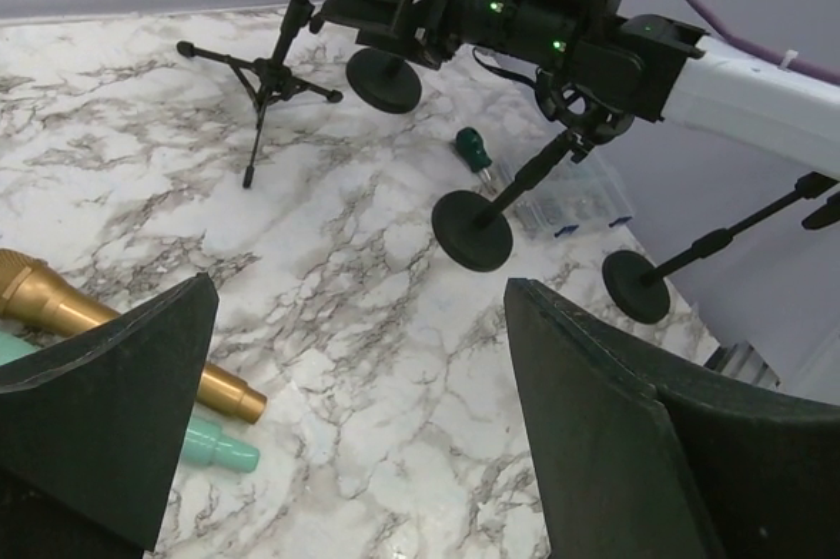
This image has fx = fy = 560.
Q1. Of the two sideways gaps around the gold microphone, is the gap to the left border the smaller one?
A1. Yes

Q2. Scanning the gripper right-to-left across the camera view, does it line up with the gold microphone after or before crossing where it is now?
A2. After

